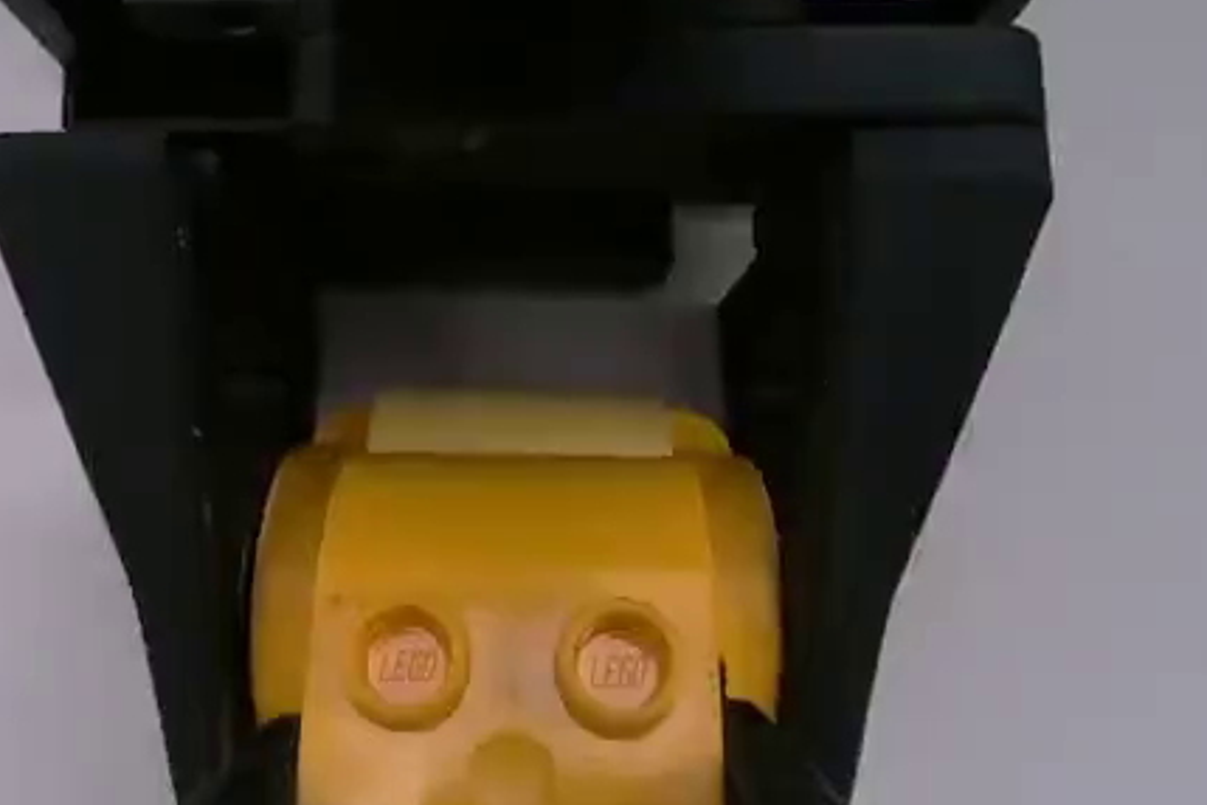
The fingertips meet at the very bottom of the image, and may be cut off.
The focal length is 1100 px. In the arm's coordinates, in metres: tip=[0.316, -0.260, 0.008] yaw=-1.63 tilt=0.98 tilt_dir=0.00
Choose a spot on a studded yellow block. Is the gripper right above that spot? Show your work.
Studded yellow block: at (510, 781)
Going straight down, the gripper lands at: (510, 767)
Error right in the image ~ 0.001 m
Error up in the image ~ -0.004 m
Image right, in the arm's axes = (cos(yaw), sin(yaw)) = (cos(-1.63), sin(-1.63)) = (-0.059, -0.998)
Image up, in the arm's axes = (-sin(yaw), cos(yaw)) = (0.998, -0.059)
Move = error right * image right + error up * image up = 0.001 * (-0.059, -0.998) + (-0.004) * (0.998, -0.059) = (-0.004, -0.001) m
Target = tip + move = (0.316, -0.260) + (-0.004, -0.001) = (0.312, -0.261) m
Distance to move = sqrt((-0.004)**2 + (-0.001)**2) = 0.004 m
Lined up (within 0.02 m)? 0.004 < 0.02, so yes
